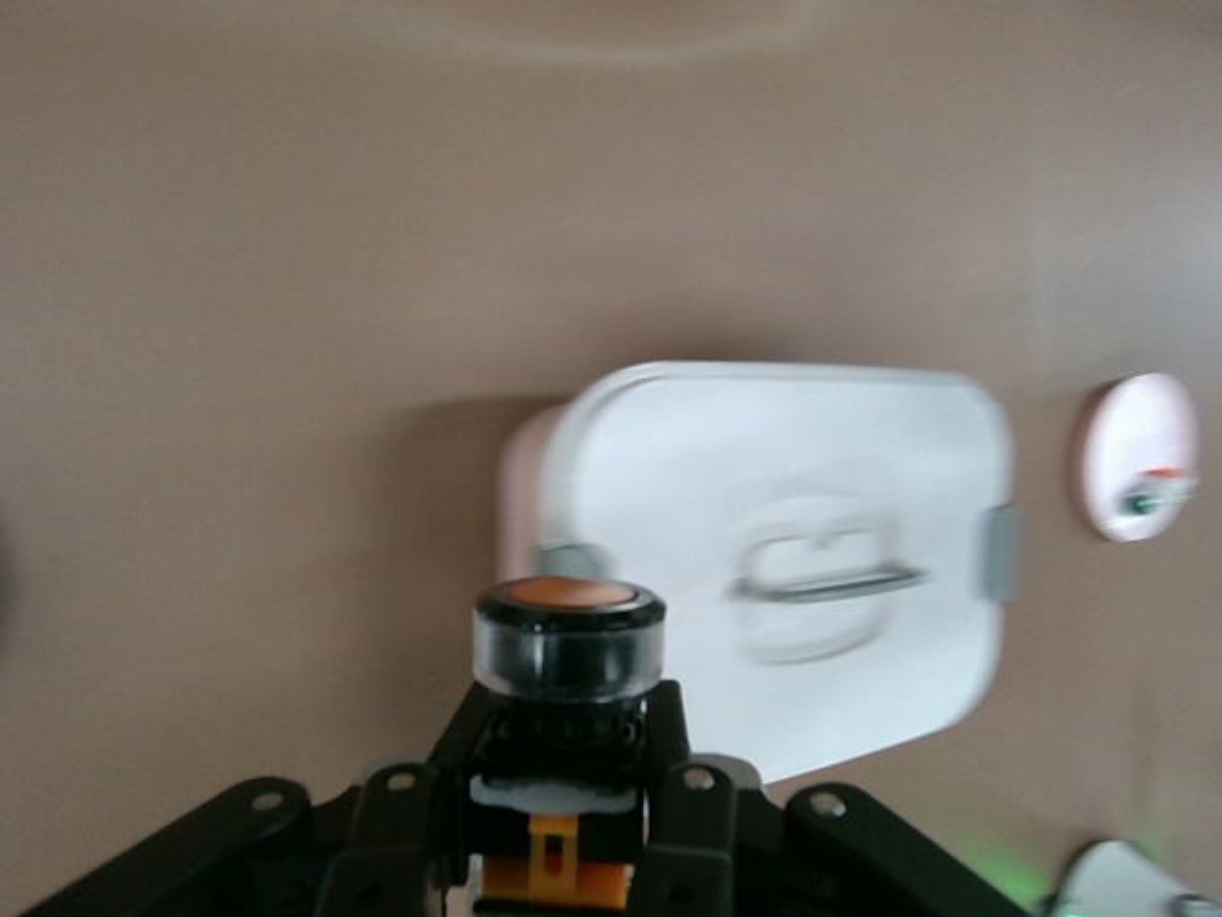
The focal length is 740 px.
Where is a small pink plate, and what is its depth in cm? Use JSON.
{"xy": [1133, 461], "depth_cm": 80.8}
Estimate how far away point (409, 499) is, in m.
0.461
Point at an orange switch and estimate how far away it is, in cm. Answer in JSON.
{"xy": [569, 660], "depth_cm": 12.6}
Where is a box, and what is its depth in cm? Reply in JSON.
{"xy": [785, 554], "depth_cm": 40.9}
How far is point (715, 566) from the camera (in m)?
0.387
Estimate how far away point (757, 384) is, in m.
0.390
